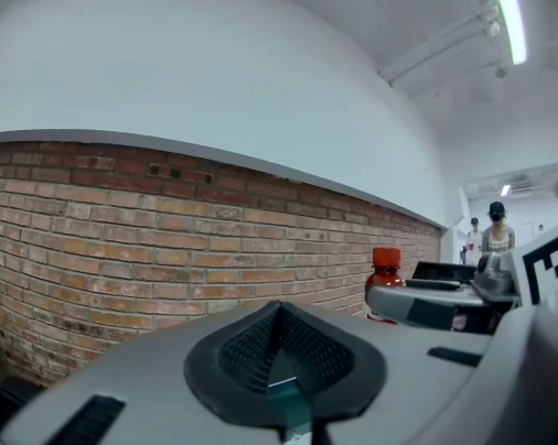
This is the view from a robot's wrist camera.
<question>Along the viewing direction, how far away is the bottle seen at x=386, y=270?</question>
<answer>0.15 m</answer>
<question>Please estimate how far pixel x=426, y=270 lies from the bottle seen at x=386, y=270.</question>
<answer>0.77 m</answer>
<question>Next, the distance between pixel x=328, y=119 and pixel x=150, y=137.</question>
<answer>0.72 m</answer>
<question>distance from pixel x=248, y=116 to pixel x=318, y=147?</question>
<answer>0.30 m</answer>
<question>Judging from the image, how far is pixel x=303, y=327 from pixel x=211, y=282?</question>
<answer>0.55 m</answer>
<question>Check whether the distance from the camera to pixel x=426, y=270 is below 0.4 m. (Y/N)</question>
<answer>N</answer>
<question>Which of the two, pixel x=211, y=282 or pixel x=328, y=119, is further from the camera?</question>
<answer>pixel x=328, y=119</answer>
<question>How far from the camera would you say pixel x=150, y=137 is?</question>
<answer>0.37 m</answer>
